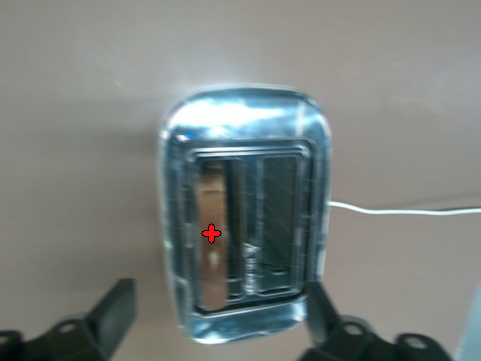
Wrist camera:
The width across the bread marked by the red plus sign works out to 2 cm.
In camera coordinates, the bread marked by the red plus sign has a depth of 22 cm.
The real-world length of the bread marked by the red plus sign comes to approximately 12 cm.
